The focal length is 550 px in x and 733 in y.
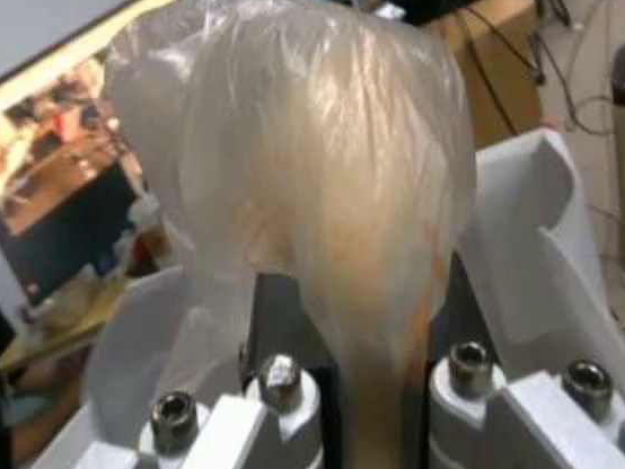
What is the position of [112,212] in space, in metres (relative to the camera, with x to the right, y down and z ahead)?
(-0.472, -0.039, 1.286)

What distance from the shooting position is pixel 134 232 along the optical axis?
1.34 metres

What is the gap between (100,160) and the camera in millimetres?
1271

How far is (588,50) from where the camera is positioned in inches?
110.22

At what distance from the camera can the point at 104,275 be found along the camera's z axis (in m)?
1.33

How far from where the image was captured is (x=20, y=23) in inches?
124.70

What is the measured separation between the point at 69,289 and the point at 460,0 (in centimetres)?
124.8

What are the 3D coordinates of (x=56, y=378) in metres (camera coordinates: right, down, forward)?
(-0.703, 0.297, 1.506)

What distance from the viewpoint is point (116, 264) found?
1.37 m

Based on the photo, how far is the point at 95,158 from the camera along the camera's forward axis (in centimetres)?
126.4

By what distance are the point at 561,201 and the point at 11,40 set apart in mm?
3465

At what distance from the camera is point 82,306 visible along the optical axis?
130.3cm

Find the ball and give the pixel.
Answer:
[306,162]
